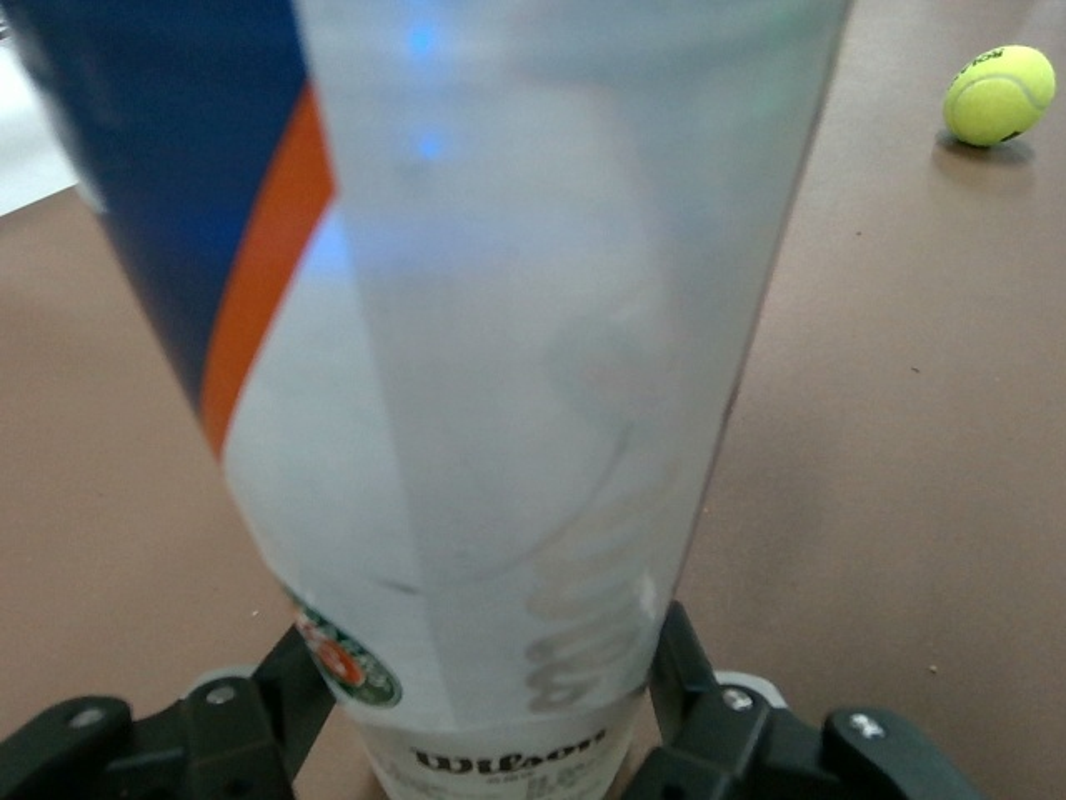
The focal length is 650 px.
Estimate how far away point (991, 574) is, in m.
0.23
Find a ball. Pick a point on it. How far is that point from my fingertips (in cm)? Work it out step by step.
Where the fingertips would meet: at (497, 651), depth ~ 16.4 cm
Ball: at (1001, 92), depth ~ 46.3 cm
Forward = object depth - fingertip depth = 46.3 - 16.4 = 29.9 cm
Right of the fingertips ~ 34.6 cm
Down from the fingertips ~ -29.0 cm
Distance = sqrt(forward**2 + right**2 + down**2) = sqrt(29.9**2 + 34.6**2 + (-29.0)**2) = 54.1 cm
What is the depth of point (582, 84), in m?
0.05
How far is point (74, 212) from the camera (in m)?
0.42
